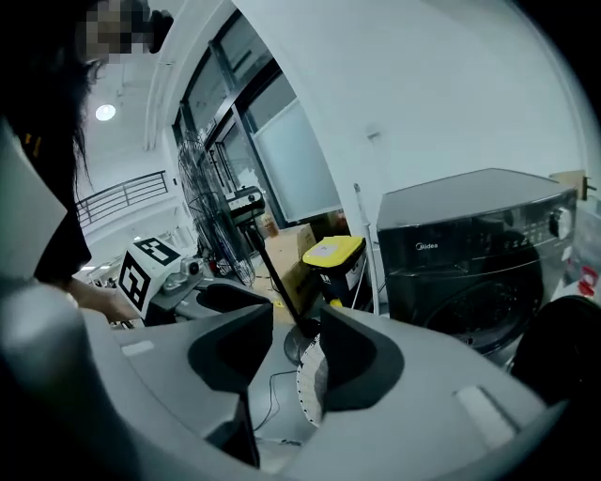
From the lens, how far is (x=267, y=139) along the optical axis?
59.26 inches

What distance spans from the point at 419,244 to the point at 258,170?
6.000 feet

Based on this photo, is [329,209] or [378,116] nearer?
[378,116]

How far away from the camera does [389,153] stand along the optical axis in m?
0.726

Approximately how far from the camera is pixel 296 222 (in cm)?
184.8

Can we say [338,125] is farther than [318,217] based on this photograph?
No

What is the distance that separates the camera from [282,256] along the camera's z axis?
4.490 ft

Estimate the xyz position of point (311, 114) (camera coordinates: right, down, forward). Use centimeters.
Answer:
(9.9, -89.5, 84.8)

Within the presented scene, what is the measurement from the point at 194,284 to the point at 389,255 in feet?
1.261

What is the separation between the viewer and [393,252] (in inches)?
11.47

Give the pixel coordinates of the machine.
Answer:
[479,254]

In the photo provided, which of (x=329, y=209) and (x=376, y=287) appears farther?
(x=329, y=209)

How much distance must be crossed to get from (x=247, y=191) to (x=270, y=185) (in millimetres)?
1188

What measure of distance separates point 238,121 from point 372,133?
5.554 feet

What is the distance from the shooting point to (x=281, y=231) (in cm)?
160.6

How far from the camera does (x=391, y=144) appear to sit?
0.693 m

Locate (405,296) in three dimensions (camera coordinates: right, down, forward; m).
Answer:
(0.287, 0.160, 0.311)

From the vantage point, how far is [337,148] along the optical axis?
0.885m
